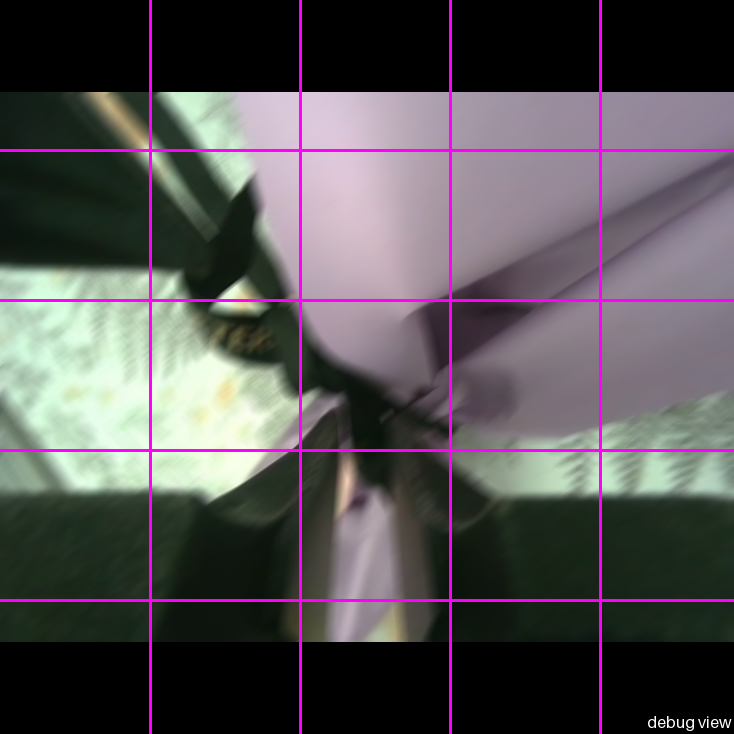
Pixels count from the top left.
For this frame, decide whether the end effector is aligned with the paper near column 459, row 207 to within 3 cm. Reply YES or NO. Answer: NO.
